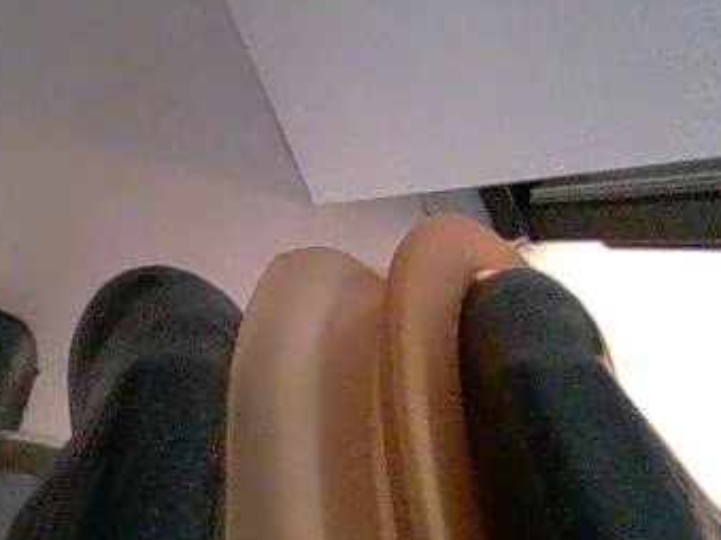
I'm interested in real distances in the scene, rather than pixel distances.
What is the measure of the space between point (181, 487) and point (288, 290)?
0.096ft

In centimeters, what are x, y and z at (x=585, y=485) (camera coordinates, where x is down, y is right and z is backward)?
(1.5, 1.6, -6.2)

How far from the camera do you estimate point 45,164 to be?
59.1 centimetres

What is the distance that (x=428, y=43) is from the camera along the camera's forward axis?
41.4 cm

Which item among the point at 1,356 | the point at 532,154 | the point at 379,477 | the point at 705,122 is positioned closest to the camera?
the point at 379,477

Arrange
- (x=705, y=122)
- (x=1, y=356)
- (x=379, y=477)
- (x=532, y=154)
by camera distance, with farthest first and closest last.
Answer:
(x=1, y=356) > (x=532, y=154) > (x=705, y=122) > (x=379, y=477)

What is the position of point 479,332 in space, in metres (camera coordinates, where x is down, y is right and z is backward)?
(0.006, 0.011, -0.082)

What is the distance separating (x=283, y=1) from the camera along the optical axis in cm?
53.6

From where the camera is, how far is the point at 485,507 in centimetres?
6.9

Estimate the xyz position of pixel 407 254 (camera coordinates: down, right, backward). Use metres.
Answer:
(-0.002, 0.005, -0.095)

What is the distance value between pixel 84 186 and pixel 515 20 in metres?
0.362

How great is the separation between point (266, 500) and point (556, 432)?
0.076 feet

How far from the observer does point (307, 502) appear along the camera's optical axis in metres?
0.068

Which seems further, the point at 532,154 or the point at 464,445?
the point at 532,154

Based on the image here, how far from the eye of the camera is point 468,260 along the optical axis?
0.320 feet

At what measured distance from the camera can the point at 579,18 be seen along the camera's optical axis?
0.320 m

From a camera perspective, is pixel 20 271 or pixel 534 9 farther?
pixel 20 271

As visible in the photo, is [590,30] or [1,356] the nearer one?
[590,30]

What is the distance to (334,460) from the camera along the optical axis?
0.072 metres

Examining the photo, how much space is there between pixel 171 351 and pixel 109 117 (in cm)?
56.0

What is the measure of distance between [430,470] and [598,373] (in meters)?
0.017

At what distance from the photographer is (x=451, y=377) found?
80 millimetres

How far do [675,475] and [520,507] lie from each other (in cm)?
1.3
